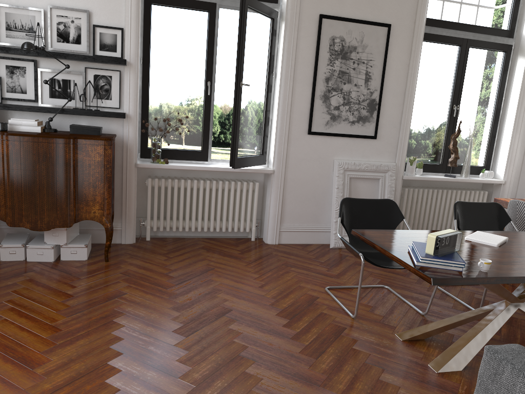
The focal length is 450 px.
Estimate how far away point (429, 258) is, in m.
2.79
